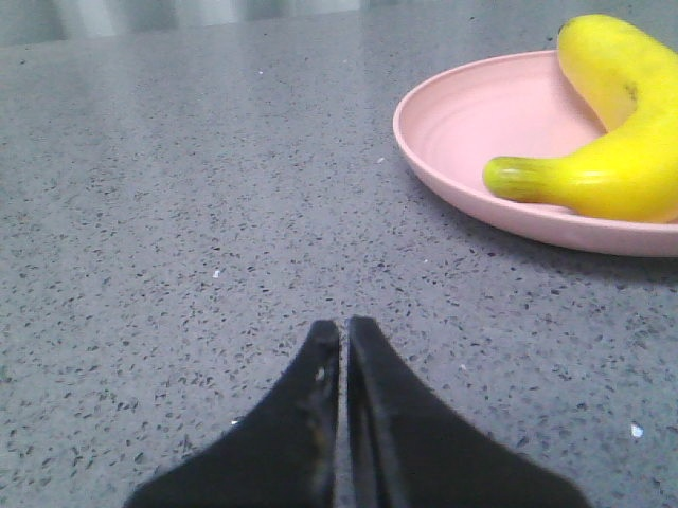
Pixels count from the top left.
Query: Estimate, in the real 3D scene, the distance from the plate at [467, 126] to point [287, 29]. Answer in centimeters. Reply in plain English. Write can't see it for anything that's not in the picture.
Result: approx 34.0 centimetres
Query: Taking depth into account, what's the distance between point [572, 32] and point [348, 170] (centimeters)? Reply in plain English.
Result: Roughly 15.1 centimetres in a straight line.
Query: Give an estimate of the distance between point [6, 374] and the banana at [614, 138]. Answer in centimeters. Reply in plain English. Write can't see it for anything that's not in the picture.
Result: About 23.7 centimetres, straight-line.
